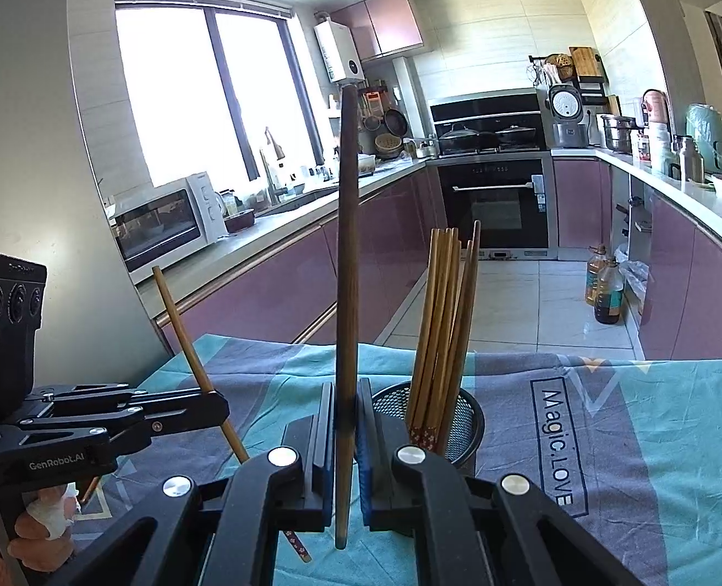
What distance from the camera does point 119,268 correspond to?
499 mm

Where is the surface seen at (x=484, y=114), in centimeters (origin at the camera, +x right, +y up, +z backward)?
(91.4, 130.8, -210.7)

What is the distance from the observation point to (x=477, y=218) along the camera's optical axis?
219.8 cm

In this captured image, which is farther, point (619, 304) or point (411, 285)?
point (411, 285)

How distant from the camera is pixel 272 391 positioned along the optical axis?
379mm

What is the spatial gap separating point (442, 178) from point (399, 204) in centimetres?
56.4

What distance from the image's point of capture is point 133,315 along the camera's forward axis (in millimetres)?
523

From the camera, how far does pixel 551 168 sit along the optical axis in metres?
1.774

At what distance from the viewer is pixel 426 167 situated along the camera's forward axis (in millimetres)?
2181

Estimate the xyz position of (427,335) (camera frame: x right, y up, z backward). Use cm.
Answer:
(4.3, -2.8, -21.6)

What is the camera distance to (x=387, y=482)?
6.8 centimetres

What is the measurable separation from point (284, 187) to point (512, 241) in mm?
1526

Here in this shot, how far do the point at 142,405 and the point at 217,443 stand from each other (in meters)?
0.235

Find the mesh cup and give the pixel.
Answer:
(461, 424)

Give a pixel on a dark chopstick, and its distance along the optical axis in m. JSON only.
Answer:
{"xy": [348, 270], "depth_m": 0.087}

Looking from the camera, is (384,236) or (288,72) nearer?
(384,236)

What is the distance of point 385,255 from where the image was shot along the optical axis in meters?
1.669

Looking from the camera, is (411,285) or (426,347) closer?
(426,347)

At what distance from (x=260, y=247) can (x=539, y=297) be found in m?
1.519
